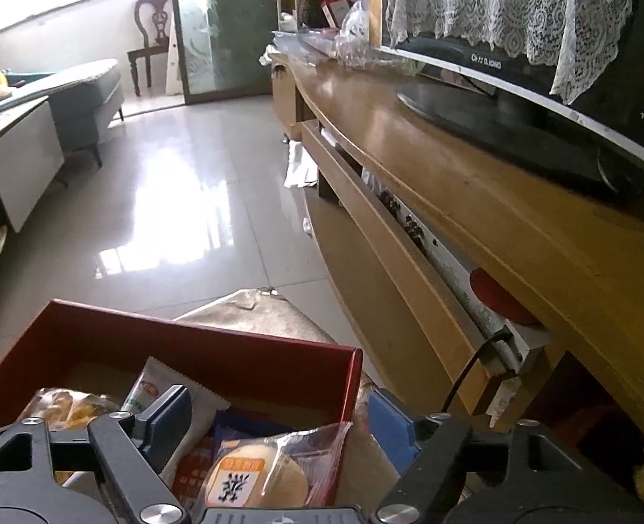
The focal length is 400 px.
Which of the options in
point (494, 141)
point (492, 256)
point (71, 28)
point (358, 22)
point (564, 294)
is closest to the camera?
point (564, 294)

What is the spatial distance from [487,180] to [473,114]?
24.5cm

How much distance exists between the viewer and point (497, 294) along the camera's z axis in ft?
1.124

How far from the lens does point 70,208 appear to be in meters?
1.208

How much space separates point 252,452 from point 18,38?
3.980 meters

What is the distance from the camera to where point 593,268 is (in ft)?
0.919

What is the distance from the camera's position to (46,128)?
1.134 meters

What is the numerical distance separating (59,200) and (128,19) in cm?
245.7

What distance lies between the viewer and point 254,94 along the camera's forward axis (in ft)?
8.094

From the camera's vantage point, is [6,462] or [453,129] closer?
[6,462]

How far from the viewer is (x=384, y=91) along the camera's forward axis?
0.756 metres

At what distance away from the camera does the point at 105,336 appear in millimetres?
303

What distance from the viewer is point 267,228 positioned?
1.070 m

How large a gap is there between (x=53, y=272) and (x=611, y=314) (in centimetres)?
114.0

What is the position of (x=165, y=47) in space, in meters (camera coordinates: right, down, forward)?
(-1.219, -1.796, 2.778)

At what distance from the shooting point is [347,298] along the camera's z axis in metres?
0.645

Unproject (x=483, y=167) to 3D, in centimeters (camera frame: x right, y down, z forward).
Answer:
(18.9, -11.3, 43.7)

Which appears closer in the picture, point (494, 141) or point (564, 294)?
point (564, 294)

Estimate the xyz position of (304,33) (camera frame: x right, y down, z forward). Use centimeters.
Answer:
(-3.4, -65.8, 102.1)

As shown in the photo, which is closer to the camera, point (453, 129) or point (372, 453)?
point (372, 453)

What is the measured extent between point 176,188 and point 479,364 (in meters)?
1.215

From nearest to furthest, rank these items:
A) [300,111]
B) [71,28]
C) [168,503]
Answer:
[168,503], [300,111], [71,28]

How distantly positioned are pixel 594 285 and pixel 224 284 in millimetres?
749
